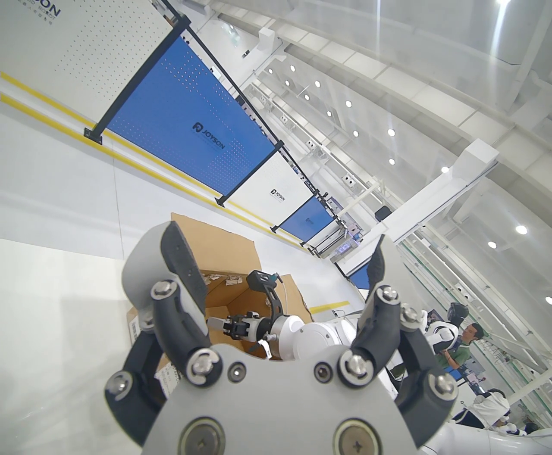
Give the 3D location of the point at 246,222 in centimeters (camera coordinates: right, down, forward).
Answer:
(-54.8, -7.1, 320.1)

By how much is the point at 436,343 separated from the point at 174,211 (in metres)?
3.066

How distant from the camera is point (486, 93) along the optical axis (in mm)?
5558

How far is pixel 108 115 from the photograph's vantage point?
1.561 meters

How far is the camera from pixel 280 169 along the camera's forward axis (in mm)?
2919

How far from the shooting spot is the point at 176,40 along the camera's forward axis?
56.19 inches

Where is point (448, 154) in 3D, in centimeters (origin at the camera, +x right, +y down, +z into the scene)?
(576.9, -253.1, 684.1)

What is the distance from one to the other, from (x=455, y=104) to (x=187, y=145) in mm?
8409

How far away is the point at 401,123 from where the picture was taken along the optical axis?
7705 mm

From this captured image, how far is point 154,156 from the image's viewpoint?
217.0 centimetres

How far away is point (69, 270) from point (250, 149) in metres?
2.321

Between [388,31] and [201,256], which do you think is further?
[388,31]

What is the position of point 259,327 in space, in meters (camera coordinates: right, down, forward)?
(-0.043, 0.196, 0.399)

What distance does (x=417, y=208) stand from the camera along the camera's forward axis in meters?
6.408

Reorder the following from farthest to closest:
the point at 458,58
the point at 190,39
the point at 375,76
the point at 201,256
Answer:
the point at 375,76
the point at 458,58
the point at 190,39
the point at 201,256

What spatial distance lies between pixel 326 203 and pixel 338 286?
248.3cm

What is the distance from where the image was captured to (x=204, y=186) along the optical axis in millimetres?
2751

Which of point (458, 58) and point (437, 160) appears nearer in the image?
point (458, 58)

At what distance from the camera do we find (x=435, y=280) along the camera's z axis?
7633 mm

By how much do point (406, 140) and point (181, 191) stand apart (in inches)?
334.51

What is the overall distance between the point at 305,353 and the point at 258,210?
10.337 feet

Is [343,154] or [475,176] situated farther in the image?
[343,154]

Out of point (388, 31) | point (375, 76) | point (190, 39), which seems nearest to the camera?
point (190, 39)
